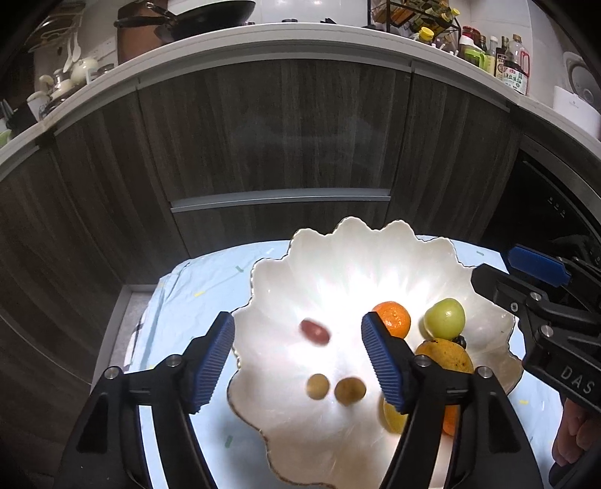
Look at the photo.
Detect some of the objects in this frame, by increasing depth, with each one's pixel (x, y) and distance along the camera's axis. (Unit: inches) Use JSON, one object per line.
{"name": "yellow lemon", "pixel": [396, 421], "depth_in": 5.6}
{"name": "small brown fruit", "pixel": [317, 386], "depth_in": 7.1}
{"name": "green apple", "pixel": [446, 319], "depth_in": 7.5}
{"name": "white scalloped bowl", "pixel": [305, 379], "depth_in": 7.8}
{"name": "orange fruit", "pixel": [396, 319], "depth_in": 7.9}
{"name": "red date", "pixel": [316, 333], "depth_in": 8.5}

